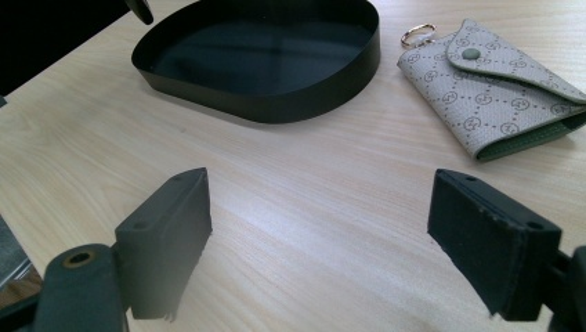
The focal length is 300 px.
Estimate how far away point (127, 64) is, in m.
0.405
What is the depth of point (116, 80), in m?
0.385
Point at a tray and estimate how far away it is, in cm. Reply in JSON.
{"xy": [264, 104], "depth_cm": 22.9}
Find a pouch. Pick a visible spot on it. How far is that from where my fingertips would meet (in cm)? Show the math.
Where the fingertips would meet: pixel (316, 183), depth ≈ 11.2 cm
Pouch: pixel (499, 93), depth ≈ 17.5 cm
Ahead = object depth - fingertip depth = 17.5 - 11.2 = 6.3 cm
Right of the fingertips ≈ 11.3 cm
Down from the fingertips ≈ -4.9 cm
Distance = sqrt(ahead^2 + right^2 + down^2) = sqrt(6.3^2 + 11.3^2 + (-4.9)^2) = 13.8 cm
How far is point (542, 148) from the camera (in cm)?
17.0
